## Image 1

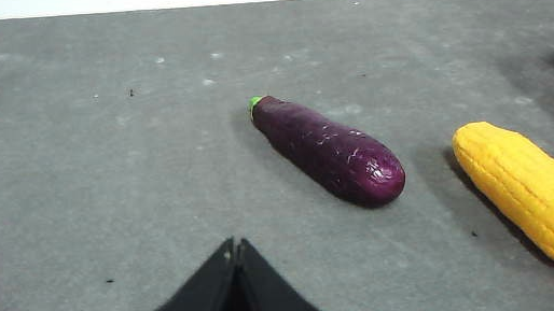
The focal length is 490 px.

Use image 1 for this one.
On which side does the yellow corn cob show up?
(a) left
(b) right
(b)
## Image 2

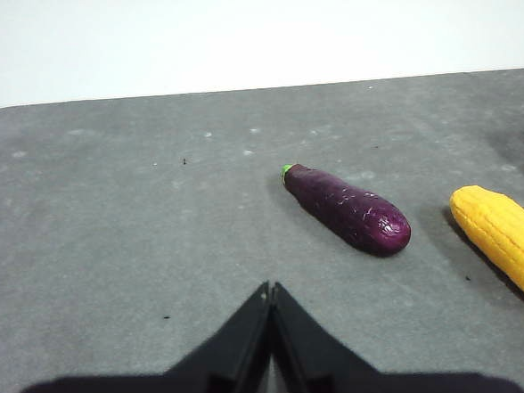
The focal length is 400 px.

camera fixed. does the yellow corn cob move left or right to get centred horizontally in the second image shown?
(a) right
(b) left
(b)
